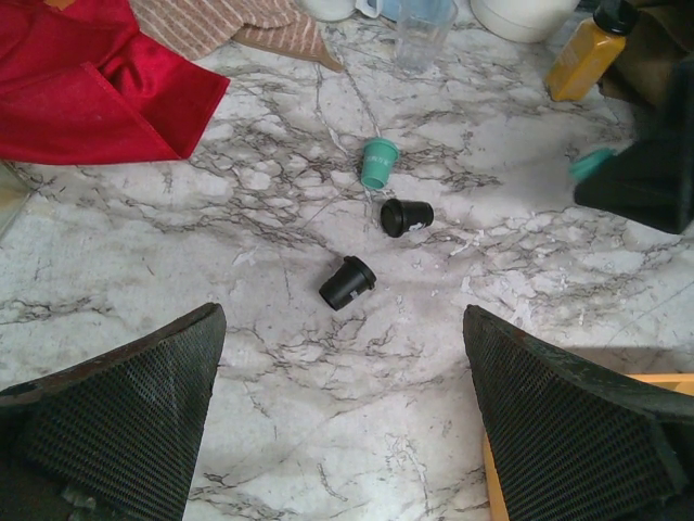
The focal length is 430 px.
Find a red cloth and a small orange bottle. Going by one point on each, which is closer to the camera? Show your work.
Red cloth: at (94, 94), depth ≈ 36.4 cm
Small orange bottle: at (596, 43), depth ≈ 44.7 cm
Compare the depths: 36.4 < 44.7
Answer: red cloth
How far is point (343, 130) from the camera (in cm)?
45.1
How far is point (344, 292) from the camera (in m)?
0.35
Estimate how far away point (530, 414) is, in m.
0.10
